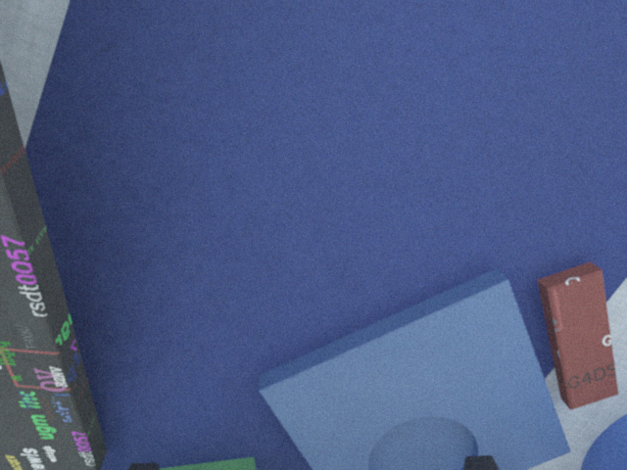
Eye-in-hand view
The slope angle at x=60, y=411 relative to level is 20°.
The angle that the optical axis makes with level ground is 68°.
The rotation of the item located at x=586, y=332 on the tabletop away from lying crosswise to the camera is 70°.
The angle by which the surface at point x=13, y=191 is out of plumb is 0°.
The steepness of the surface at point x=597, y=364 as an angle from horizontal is 0°.
